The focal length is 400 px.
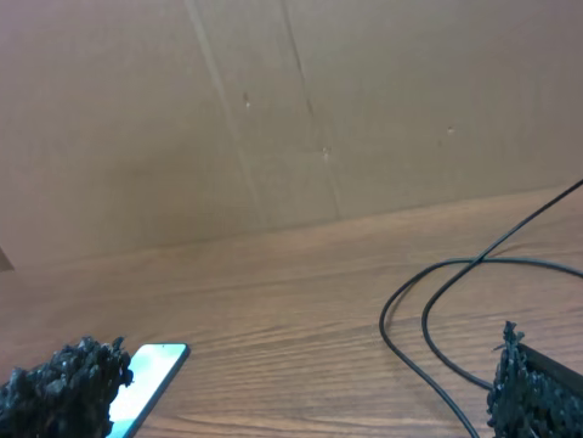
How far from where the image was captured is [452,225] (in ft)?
1.794

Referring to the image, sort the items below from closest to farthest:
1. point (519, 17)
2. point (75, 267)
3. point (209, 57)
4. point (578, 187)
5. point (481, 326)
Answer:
point (481, 326) → point (519, 17) → point (578, 187) → point (209, 57) → point (75, 267)

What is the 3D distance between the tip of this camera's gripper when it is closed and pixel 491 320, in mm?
346

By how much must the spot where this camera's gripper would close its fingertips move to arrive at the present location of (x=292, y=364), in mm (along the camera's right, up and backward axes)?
(-3, -116, -314)

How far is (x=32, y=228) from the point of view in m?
0.889

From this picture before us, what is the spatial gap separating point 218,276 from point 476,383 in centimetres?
41.1

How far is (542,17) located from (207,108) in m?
0.491

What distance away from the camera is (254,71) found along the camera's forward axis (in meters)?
0.604

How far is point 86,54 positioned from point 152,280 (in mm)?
393

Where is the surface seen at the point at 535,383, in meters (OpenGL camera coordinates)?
(0.050, -0.034, -0.078)

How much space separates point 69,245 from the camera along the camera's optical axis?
0.883 m

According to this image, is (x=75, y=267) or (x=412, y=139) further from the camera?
(x=75, y=267)

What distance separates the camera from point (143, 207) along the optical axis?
0.779 metres

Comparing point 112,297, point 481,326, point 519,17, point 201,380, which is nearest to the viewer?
point 481,326

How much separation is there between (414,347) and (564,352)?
0.410 ft

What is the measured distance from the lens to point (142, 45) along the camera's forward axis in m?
0.633

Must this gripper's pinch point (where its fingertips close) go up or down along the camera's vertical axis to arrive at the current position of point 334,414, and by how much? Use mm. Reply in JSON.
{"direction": "down", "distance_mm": 135}

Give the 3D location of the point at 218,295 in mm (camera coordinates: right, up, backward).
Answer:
(-106, -110, -577)

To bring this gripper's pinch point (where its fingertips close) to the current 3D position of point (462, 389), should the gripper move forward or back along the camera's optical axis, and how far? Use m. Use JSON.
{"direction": "forward", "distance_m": 0.226}

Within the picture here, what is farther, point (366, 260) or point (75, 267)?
point (75, 267)

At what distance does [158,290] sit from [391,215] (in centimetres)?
39.7

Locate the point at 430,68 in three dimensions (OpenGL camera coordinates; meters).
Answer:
(0.193, 0.208, -0.534)

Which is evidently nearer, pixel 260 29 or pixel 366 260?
pixel 366 260

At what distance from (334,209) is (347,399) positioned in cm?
36.7

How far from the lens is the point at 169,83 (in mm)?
649

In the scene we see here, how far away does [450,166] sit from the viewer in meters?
0.586

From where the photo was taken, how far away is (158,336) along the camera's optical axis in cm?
53.1
